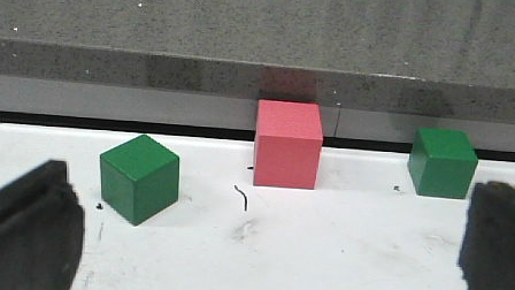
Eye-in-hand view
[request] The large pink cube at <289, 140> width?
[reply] 2.4 inches
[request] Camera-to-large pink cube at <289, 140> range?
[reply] 20.2 inches
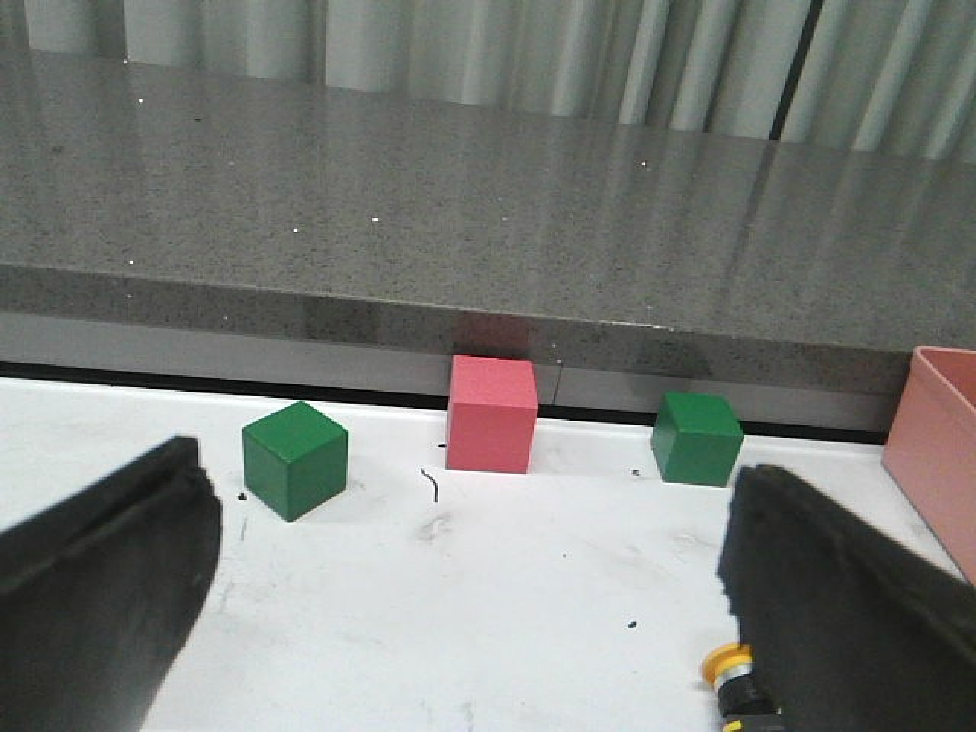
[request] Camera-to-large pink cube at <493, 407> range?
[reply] 20.2 inches
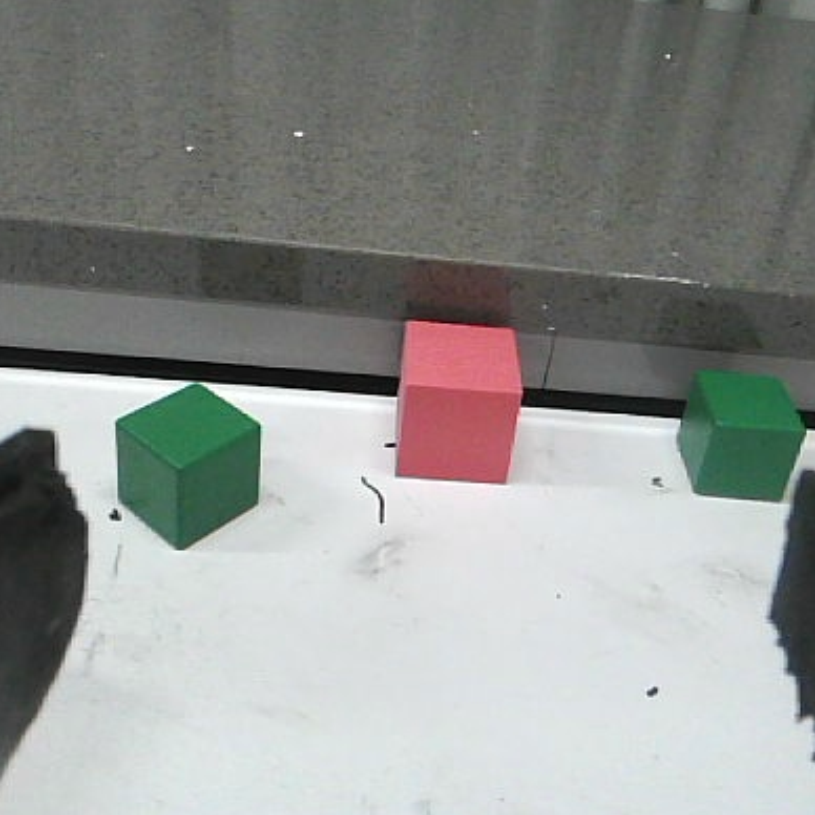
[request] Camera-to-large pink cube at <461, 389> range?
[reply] 20.2 inches
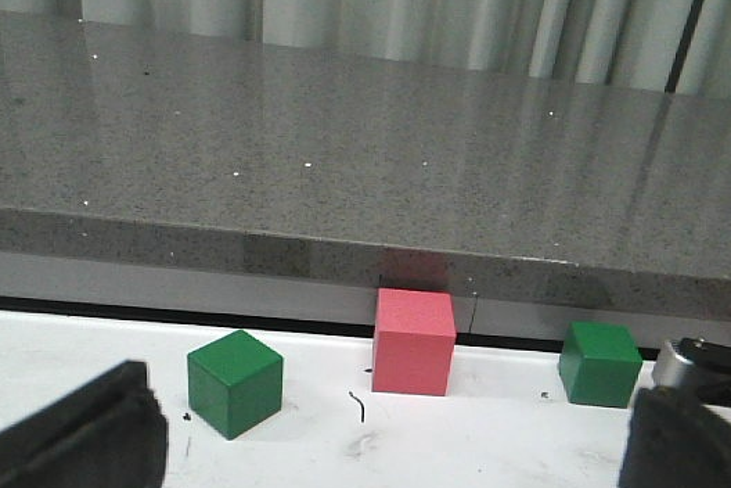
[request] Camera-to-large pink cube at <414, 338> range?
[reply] 20.2 inches
